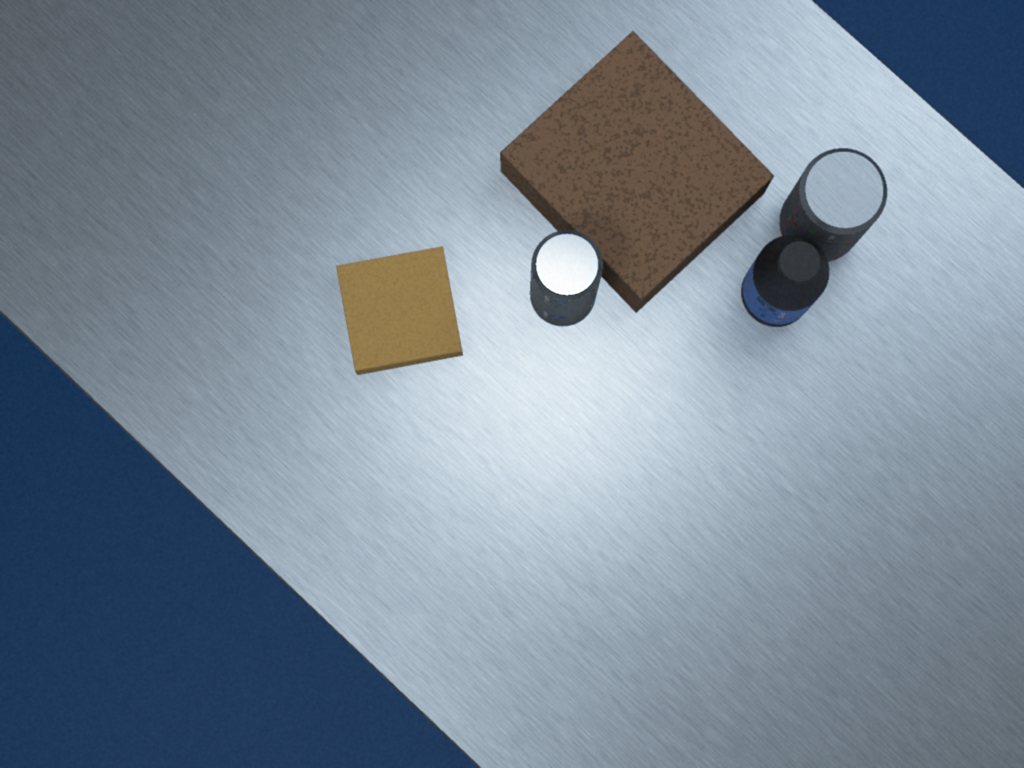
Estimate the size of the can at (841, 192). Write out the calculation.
Actual size ≈ 7.5 cm
Opposite edges: (812, 240), (865, 155)
Size in the image = sqrt((865 - 812)^2 + (240 - 155)^2) = 100 px
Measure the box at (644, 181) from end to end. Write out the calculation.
Actual size ≈ 16.3 cm
Opposite edges: (562, 95), (707, 246)
Size in the image = sqrt((707 - 562)^2 + (246 - 95)^2) = 209 px
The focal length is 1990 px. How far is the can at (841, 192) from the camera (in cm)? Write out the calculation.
Depth = focal length * actual size / size in the image = 1990 * 7.5 / 100 = 149.2 cm
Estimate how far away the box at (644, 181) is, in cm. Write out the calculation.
Depth = focal length * actual size / size in the image = 1990 * 16.3 / 209 = 155.2 cm
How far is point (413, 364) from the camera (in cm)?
159.0
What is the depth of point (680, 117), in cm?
155.0
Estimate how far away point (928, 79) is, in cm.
249.5
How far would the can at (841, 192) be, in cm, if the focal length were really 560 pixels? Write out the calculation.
Depth = focal length * actual size / size in the image = 560 * 7.5 / 100 = 42.0 cm
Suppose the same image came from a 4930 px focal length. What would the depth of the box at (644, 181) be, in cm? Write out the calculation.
Depth = focal length * actual size / size in the image = 4930 * 16.3 / 209 = 384.5 cm
